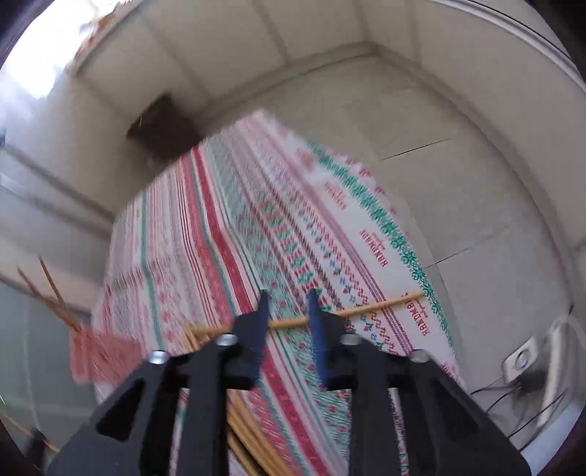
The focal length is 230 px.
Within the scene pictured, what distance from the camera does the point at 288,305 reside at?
20.7 cm

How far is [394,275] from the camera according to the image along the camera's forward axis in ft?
0.588

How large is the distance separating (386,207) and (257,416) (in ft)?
0.809

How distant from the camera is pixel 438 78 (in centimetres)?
46.8

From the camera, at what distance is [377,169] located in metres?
0.531

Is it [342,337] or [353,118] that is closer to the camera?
[342,337]

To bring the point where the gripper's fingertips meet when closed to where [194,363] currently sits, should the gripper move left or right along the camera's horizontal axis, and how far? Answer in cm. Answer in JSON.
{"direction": "left", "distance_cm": 3.3}

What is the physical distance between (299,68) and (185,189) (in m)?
0.907

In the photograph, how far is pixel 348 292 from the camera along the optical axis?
0.624 feet

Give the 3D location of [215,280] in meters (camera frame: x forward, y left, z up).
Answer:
(0.249, 0.086, -0.045)

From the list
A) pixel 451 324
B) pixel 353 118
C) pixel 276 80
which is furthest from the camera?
pixel 276 80

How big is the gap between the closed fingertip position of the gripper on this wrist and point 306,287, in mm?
80

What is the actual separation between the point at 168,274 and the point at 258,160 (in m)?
0.203

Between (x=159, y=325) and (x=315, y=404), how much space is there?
22.9cm

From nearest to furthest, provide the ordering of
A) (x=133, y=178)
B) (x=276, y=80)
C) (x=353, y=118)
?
1. (x=353, y=118)
2. (x=133, y=178)
3. (x=276, y=80)

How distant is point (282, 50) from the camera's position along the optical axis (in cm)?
73.1

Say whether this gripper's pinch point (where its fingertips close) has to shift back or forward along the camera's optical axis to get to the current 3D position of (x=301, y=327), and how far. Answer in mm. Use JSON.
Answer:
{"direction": "forward", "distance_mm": 64}

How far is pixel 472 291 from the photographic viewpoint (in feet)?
1.112

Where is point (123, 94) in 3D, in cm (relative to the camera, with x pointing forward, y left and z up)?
(66.7, 78.0, 69.3)

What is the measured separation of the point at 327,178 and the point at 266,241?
0.098 meters

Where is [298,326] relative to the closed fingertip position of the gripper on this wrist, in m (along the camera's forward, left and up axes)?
(0.066, -0.008, -0.040)

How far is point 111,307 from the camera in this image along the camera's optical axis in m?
0.332

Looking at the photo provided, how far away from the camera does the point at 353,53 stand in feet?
2.530

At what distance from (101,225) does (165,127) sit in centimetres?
44.0

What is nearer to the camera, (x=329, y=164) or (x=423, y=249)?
(x=329, y=164)

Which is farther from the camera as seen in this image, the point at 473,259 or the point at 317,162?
the point at 473,259

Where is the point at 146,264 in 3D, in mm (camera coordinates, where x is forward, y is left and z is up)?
(306, 227, -36)
